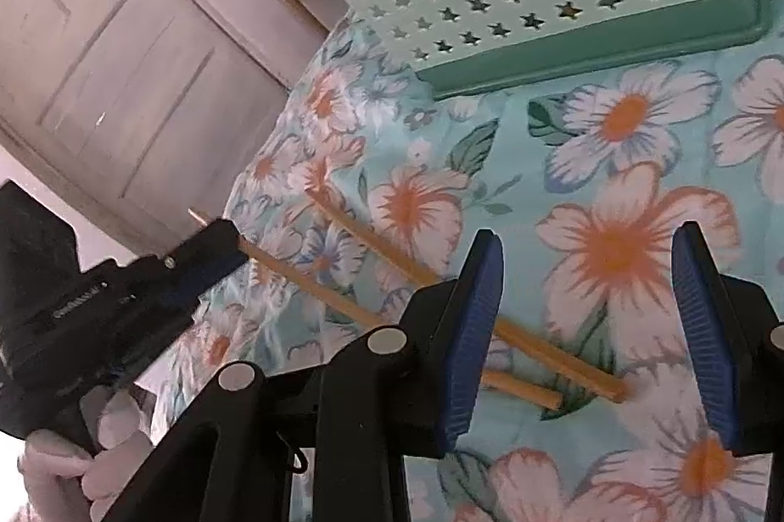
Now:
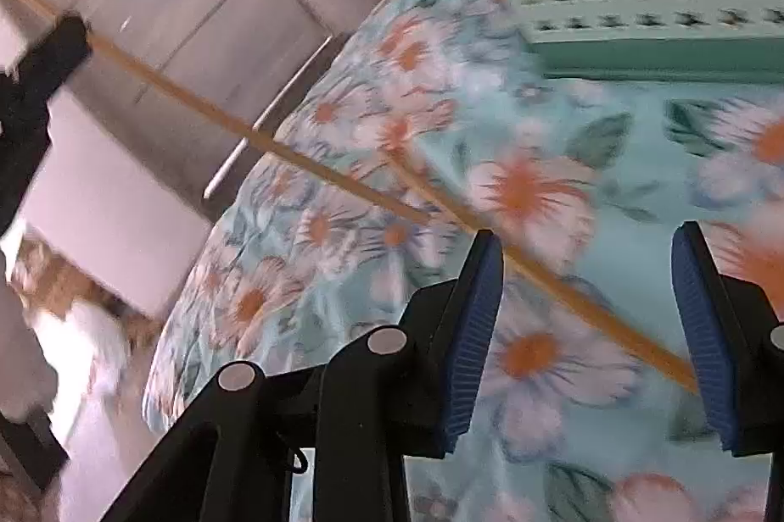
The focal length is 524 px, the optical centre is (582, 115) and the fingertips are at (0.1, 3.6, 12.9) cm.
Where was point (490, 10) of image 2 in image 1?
[388, 49]
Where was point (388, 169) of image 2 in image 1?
[314, 208]
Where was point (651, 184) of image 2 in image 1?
[512, 179]
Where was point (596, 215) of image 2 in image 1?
[464, 216]
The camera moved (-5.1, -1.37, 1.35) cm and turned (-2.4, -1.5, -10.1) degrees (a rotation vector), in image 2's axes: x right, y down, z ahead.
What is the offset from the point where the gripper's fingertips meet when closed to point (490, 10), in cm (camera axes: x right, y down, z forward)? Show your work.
Match in image 1: (388, 49)
Lens distortion: too large to triangulate
Depth by eye ≈ 31.3 cm
Right of the camera ≈ -5.6 cm
Down from the camera ≈ -6.5 cm
From the fingertips = (right, down, depth) − fingertips = (-5.6, -6.5, 31.3) − (0.1, 3.6, 12.9) = (-5.7, -10.1, 18.4) cm
Is that point where the fingertips would close? no
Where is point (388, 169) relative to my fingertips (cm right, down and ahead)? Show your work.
Match in image 1: (314, 208)
Lens distortion: too large to triangulate
Depth by eye ≈ 25.9 cm
Right of the camera ≈ -10.1 cm
Down from the camera ≈ 2.8 cm
From the fingertips = (right, down, depth) − fingertips = (-10.1, 2.8, 25.9) − (0.1, 3.6, 12.9) = (-10.2, -0.8, 13.0) cm
Is that point where the fingertips would close? no
